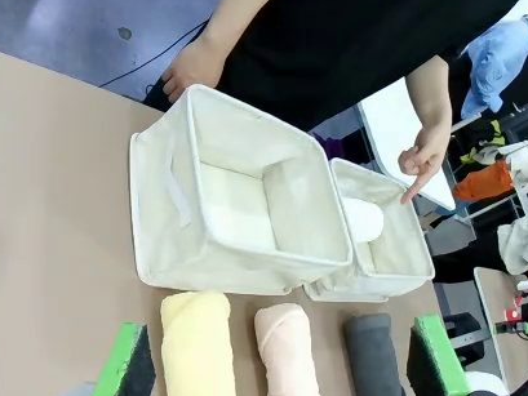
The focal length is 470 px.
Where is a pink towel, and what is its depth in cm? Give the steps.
Pixel: (282, 325)
Edge pixels: (269, 385), (315, 379)
Apparent span = sqrt((315 - 269)^2 + (385 - 379)^2) = 46 px
Real span ≈ 6.1 cm
Depth = focal length * real span / apparent span = 470 * 6.1 / 46 = 62.3 cm
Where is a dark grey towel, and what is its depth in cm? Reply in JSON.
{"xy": [380, 392], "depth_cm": 70.9}
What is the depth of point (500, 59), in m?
2.144
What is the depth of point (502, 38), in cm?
213.3
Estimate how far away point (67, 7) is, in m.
1.751
